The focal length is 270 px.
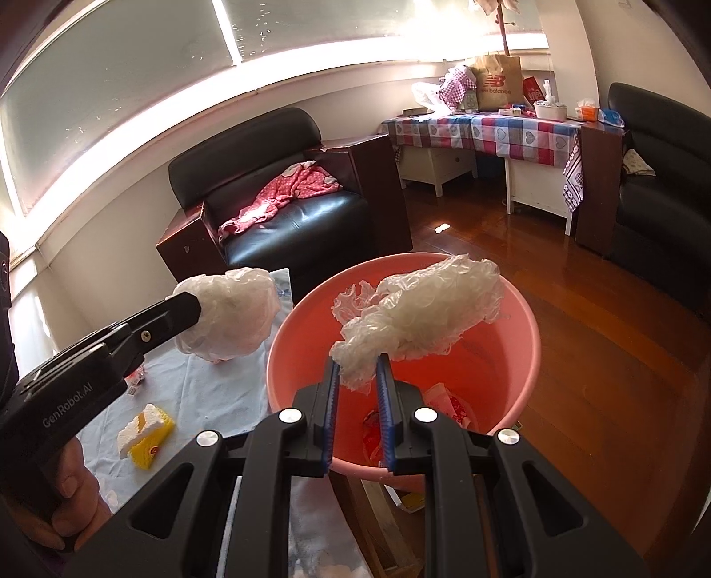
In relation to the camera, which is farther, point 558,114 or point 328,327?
point 558,114

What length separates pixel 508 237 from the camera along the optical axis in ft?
3.677

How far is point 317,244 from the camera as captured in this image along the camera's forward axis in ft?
3.102

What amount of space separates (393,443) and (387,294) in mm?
82

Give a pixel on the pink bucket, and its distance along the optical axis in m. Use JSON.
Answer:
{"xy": [524, 320], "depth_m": 0.185}

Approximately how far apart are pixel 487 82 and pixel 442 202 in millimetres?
844

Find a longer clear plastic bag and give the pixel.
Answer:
[421,320]

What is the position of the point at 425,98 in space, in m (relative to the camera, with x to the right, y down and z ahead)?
(0.439, -1.240, 1.381)

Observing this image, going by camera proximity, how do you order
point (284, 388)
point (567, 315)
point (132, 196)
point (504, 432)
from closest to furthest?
1. point (504, 432)
2. point (284, 388)
3. point (567, 315)
4. point (132, 196)

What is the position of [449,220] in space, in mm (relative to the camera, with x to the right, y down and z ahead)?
(495, -390, 1382)

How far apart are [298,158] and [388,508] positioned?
1.425 m

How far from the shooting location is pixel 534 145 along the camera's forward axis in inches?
34.20

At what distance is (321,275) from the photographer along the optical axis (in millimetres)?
1026

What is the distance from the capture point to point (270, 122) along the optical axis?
1.170 metres

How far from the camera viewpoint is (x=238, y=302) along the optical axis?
0.138 m

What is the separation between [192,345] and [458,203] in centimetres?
164.2

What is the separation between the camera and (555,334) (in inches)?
26.52

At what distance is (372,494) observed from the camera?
0.423 metres

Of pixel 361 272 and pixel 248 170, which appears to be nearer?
pixel 361 272
